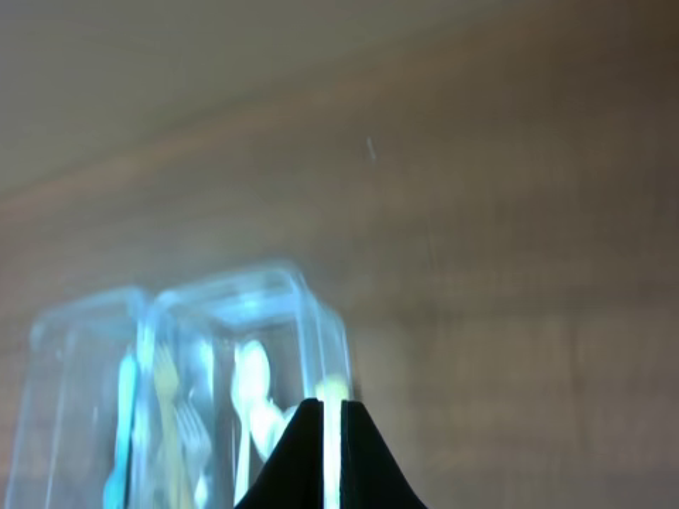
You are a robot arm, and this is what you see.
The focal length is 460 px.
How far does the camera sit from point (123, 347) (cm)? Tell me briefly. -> Roughly 48.3cm.
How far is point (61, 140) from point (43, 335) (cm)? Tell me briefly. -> Roughly 24.0cm in a straight line.
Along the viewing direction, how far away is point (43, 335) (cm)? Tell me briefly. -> Looks like 53.9cm.
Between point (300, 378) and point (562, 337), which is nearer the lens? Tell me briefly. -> Closer: point (562, 337)
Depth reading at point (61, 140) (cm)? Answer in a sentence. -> The camera is 55.9cm from point (61, 140).
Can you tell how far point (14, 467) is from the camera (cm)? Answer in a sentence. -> The camera is 48.1cm from point (14, 467).
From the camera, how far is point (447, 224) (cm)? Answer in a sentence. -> Its depth is about 39.4cm.
